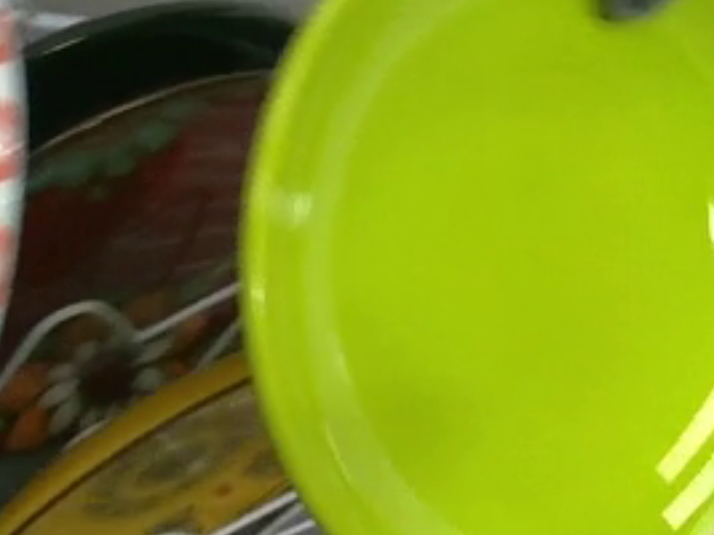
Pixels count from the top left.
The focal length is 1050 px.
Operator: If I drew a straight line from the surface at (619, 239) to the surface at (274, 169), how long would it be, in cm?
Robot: 9
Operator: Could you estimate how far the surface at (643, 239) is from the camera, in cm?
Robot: 24
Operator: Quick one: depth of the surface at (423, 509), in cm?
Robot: 20
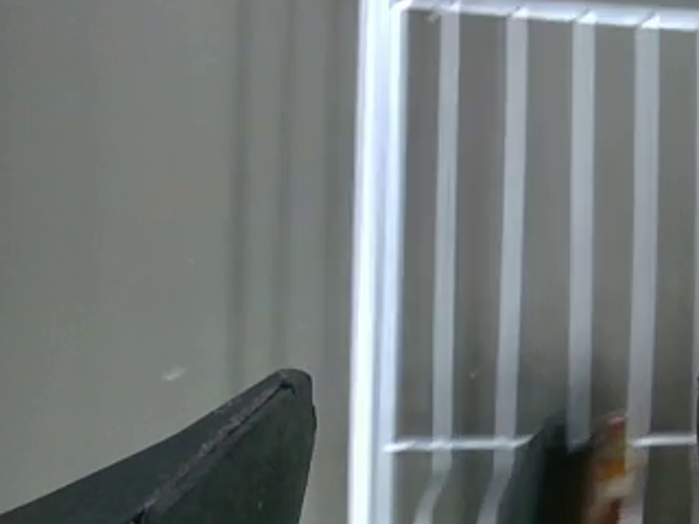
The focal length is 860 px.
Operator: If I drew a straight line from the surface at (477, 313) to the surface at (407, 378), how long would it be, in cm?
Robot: 4
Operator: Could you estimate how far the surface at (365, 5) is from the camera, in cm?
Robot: 38
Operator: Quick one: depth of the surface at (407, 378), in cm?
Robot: 39
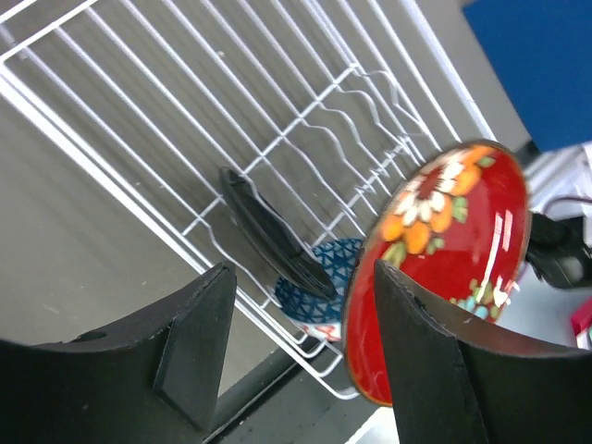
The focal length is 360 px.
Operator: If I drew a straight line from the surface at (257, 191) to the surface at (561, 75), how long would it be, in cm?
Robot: 48
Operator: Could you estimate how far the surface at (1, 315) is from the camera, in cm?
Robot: 29
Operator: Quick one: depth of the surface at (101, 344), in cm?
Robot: 7
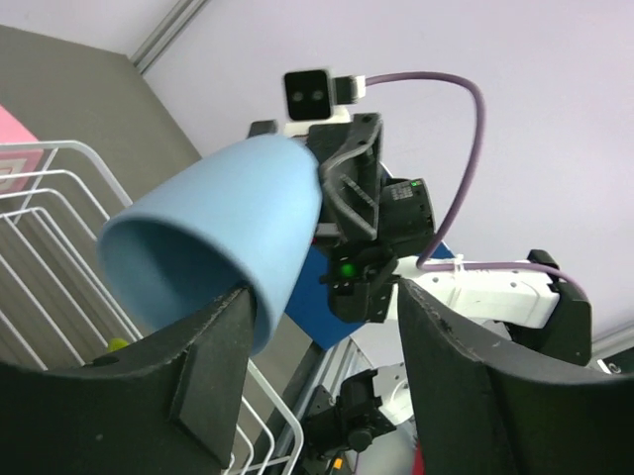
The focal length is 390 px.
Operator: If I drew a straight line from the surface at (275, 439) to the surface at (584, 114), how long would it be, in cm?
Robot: 77
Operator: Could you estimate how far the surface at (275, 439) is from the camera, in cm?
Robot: 56
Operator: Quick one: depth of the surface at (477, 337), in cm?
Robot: 9
